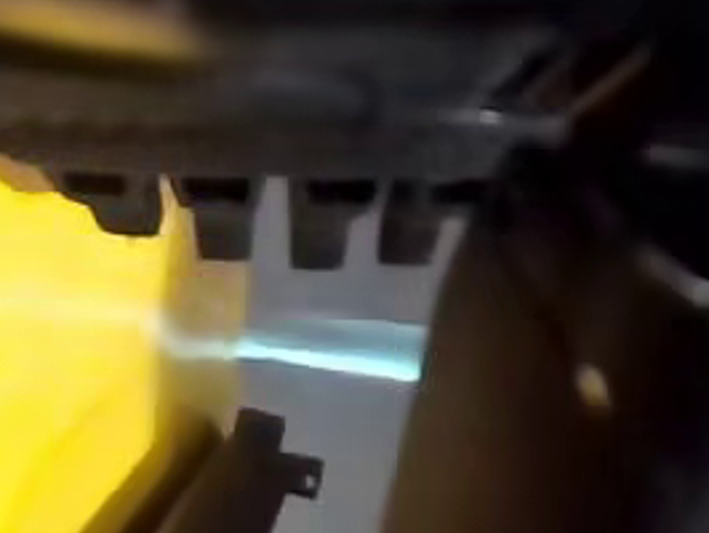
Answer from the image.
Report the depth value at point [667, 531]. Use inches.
1.8
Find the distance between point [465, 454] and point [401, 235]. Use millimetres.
54
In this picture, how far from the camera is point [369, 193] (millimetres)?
97
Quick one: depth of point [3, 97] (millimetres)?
61
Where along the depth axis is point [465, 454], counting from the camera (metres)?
0.060
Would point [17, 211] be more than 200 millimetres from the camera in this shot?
nope
